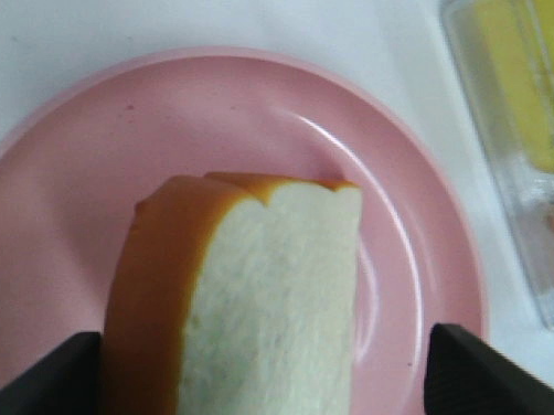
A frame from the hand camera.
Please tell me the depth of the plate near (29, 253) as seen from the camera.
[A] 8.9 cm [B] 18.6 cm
B
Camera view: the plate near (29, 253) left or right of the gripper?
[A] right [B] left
B
